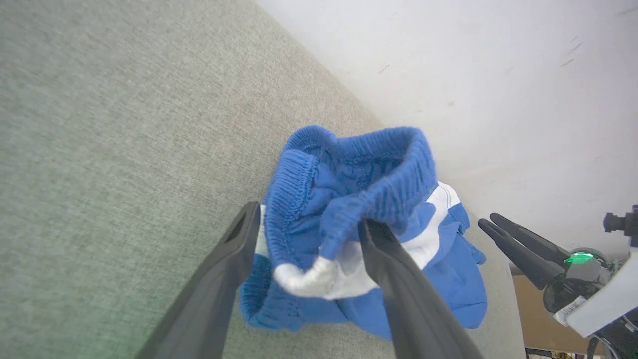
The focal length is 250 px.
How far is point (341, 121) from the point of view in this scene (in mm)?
237

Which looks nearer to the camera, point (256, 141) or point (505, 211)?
point (256, 141)

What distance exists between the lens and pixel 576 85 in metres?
0.337

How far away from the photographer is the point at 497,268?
0.401 metres

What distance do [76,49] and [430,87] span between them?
1.364ft

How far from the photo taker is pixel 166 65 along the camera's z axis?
0.445 ft

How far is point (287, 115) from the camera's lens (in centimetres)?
18.7

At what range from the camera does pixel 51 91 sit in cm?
9.6

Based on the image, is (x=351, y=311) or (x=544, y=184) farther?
(x=544, y=184)

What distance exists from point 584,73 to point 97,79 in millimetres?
527

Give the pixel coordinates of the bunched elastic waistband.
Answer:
(358, 159)

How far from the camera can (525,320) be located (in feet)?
2.717

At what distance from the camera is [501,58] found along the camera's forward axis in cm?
33.3

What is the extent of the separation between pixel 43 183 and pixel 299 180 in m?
0.104

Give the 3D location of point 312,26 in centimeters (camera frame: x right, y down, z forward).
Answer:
(-0.8, -21.0, 35.2)

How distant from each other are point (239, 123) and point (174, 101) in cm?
3.7

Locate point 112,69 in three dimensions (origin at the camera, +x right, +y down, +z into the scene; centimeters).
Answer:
(-10.0, -5.0, 11.5)

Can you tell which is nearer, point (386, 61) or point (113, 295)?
point (113, 295)
